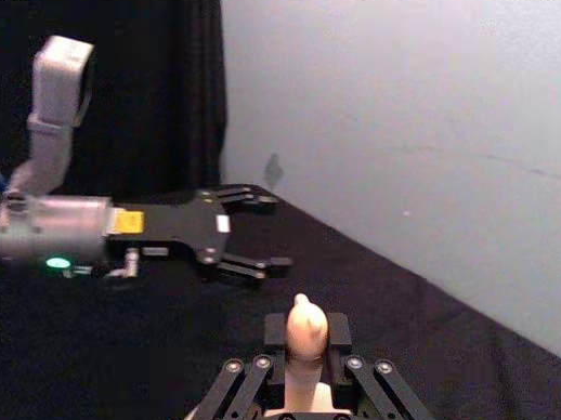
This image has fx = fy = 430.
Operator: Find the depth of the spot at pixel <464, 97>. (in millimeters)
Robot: 469
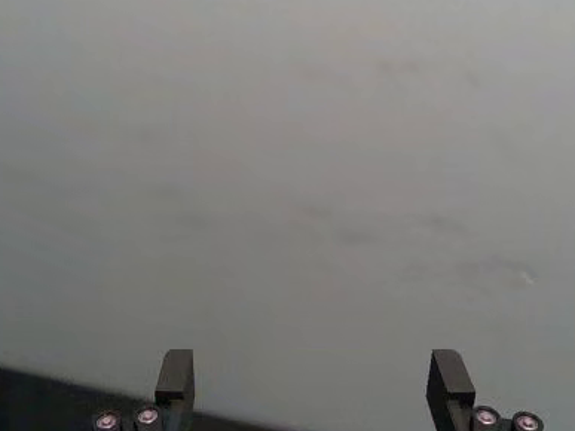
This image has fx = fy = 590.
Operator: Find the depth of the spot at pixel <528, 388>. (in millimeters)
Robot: 420
